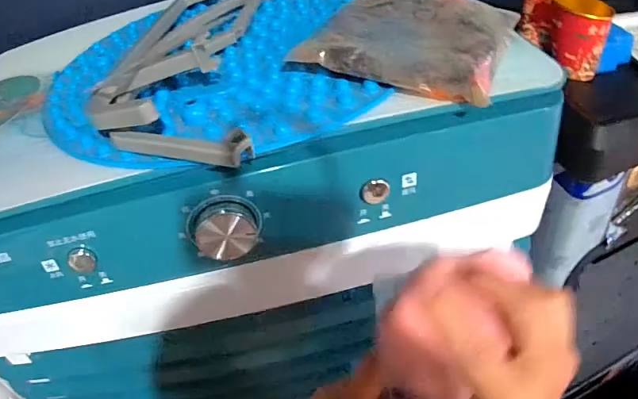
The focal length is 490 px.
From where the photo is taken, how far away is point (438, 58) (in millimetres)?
313

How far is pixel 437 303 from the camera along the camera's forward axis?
0.695 feet

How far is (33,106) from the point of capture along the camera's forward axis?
0.40 m

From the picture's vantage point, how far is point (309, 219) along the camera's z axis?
35.2cm

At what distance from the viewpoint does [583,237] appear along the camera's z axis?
0.51 metres

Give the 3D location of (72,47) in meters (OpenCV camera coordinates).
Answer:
(-0.272, -0.175, 0.480)

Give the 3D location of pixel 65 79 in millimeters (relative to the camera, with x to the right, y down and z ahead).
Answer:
(-240, -119, 415)

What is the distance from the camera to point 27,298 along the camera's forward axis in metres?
0.34

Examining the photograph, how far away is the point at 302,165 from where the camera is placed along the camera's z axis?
0.33 meters

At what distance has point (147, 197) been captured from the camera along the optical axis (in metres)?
0.31

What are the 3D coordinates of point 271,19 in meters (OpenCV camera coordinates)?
(-0.044, -0.177, 0.457)

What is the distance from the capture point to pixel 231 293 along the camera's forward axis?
38.2 cm
